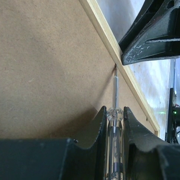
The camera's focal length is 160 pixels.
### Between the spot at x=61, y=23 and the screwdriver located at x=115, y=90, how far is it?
Roughly 7.9 cm in a straight line.

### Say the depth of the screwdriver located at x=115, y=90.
It's roughly 16.6 cm from the lens.

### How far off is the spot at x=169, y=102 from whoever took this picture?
The depth is 49.2 cm.

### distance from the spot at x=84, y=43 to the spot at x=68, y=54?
Around 2.7 cm.

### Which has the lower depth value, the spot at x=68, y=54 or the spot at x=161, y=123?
I'd say the spot at x=68, y=54.

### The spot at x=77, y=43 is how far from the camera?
Maybe 15.0 cm.

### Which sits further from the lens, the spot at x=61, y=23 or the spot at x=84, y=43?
The spot at x=84, y=43 is the more distant one.

